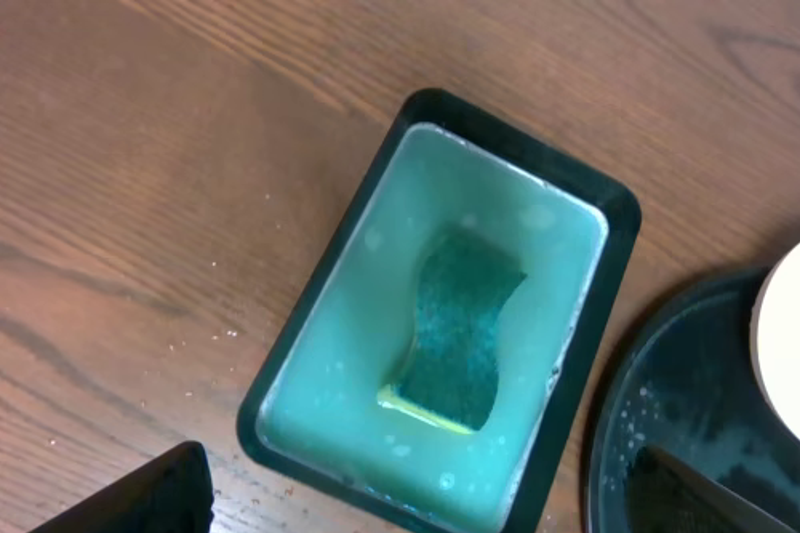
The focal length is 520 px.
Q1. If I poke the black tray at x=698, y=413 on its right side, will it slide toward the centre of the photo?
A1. Yes.

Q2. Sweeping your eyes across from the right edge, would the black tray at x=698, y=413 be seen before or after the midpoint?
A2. Before.

